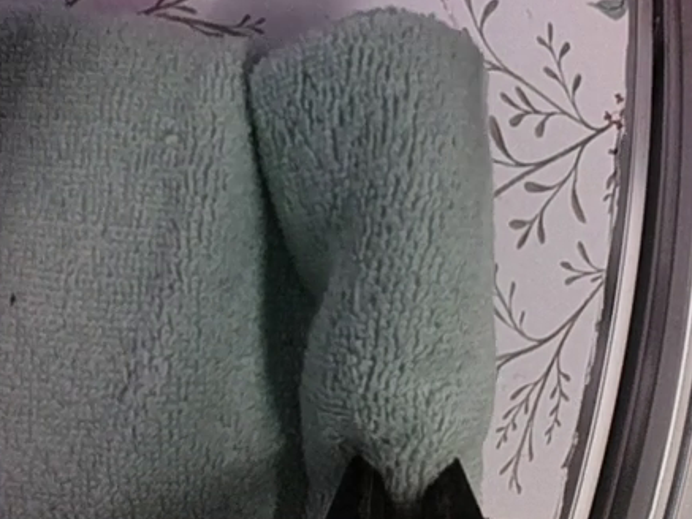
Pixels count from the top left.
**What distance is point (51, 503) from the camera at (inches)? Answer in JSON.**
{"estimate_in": 2.9}

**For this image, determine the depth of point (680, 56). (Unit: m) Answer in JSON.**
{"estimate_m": 0.190}

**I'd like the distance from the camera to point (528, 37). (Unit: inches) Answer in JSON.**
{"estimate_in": 5.8}

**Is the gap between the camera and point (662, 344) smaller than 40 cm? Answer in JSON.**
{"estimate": true}

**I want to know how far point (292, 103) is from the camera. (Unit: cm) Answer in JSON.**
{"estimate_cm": 8.9}

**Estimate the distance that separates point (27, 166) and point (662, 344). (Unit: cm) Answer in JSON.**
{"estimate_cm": 19.7}

